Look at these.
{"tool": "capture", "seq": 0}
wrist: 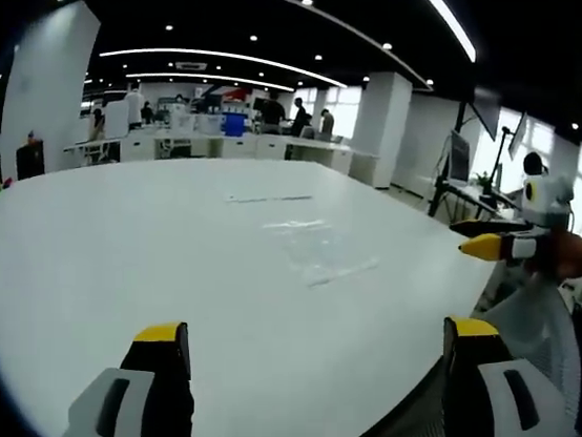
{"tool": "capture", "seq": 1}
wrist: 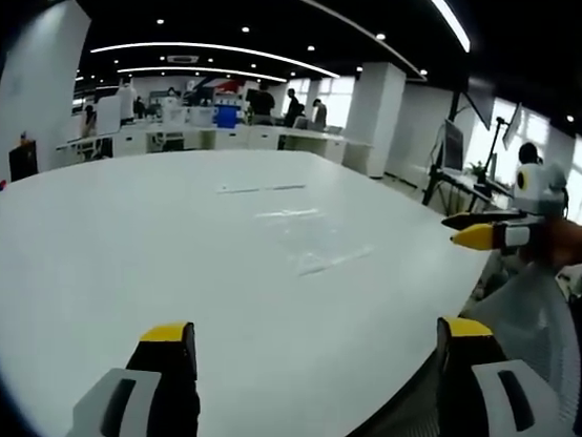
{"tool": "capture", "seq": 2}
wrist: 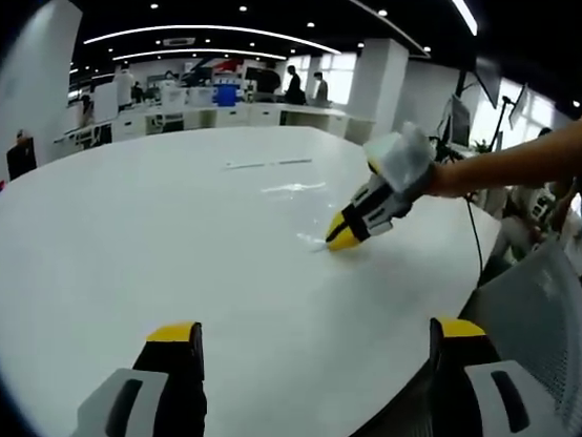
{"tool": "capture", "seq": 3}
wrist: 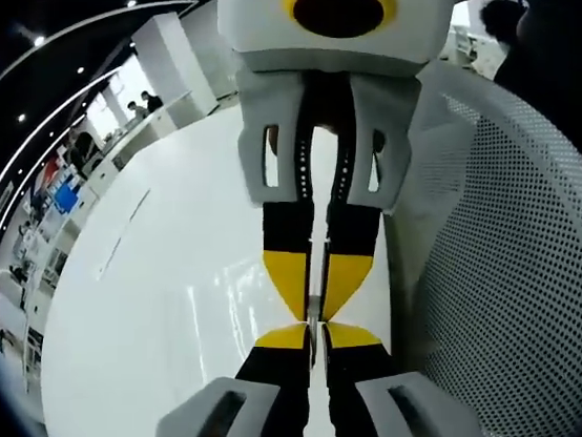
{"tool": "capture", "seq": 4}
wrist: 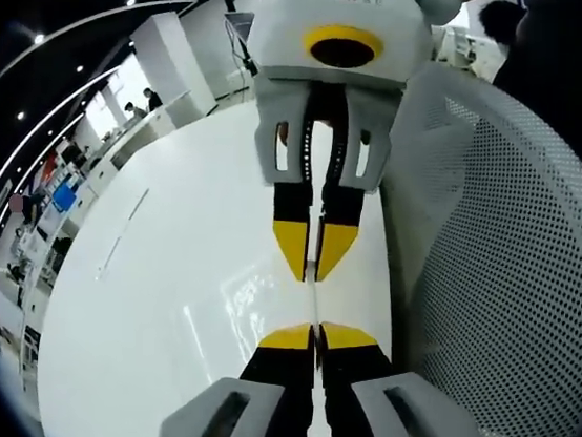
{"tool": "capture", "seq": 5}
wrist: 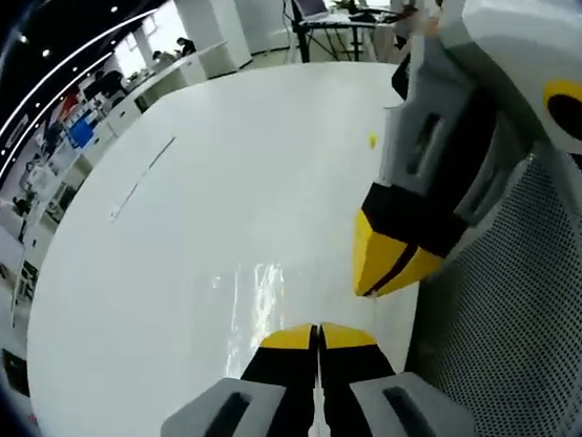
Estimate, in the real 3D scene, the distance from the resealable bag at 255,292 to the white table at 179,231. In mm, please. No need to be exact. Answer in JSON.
{"value_mm": 168}
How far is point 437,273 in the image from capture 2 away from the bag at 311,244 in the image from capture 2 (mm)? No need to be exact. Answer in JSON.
{"value_mm": 221}
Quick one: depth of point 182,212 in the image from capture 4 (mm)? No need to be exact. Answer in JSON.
{"value_mm": 391}
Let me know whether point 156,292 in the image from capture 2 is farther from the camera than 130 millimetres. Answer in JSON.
{"value": true}
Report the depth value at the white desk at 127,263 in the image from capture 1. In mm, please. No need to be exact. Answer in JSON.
{"value_mm": 282}
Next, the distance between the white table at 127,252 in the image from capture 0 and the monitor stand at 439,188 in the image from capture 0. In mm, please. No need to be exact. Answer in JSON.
{"value_mm": 1183}
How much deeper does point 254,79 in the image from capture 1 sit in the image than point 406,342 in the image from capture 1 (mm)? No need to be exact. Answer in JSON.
{"value_mm": 5773}
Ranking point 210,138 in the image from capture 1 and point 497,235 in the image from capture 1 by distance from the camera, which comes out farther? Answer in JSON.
{"value": "point 210,138 in the image from capture 1"}
